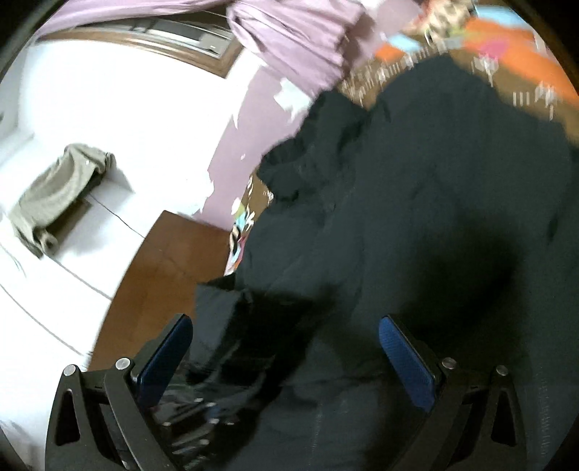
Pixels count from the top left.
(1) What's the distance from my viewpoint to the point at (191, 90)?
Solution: 74.7 cm
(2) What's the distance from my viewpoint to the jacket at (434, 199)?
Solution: 14.4 cm
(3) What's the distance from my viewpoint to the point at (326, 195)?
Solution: 32.8 cm
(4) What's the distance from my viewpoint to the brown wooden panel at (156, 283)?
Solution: 94.8 cm
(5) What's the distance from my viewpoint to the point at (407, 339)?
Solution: 8.2 cm
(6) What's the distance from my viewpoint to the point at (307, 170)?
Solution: 34.2 cm
